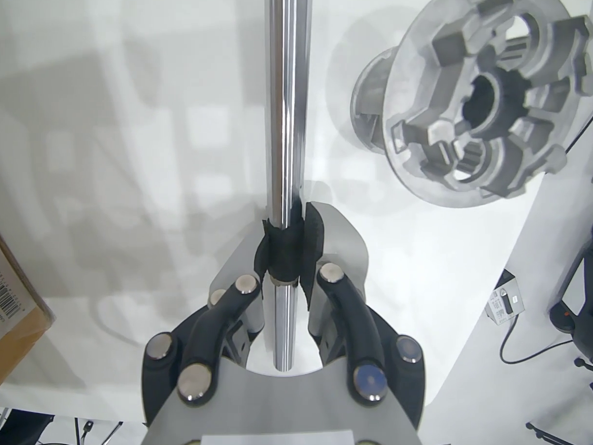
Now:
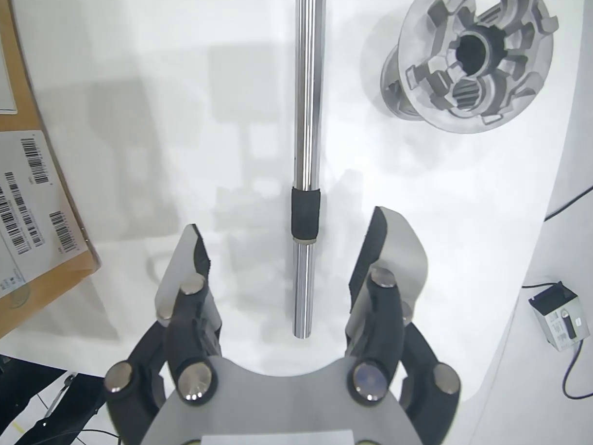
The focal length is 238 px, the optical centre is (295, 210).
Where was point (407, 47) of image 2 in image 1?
[397, 92]
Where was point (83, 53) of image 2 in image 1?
out of view
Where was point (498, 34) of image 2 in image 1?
[519, 82]
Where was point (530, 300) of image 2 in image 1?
hidden
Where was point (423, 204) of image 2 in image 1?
[391, 244]
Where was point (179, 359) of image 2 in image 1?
on the gripper
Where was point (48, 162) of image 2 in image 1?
out of view
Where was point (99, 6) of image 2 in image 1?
out of view
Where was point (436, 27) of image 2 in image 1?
[441, 67]
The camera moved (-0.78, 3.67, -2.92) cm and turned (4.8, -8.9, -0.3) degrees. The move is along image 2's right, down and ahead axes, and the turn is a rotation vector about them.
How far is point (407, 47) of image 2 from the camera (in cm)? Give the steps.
In image 1: (397, 92)
Lens distortion: too large to triangulate
Depth by eye: about 8.4 cm
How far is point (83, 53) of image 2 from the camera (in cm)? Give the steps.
In image 1: out of view, so can't triangulate
Depth by eye: about 14.6 cm
